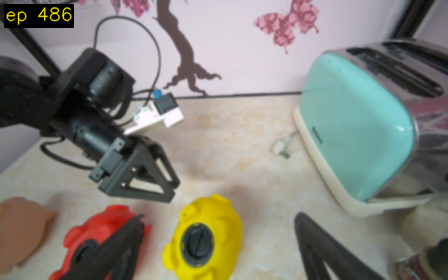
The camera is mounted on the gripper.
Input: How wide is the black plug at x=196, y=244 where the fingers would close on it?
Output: 4.5 cm
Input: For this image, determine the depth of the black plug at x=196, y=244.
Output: 21.0 cm
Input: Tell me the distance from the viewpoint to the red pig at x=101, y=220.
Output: 25.0 cm
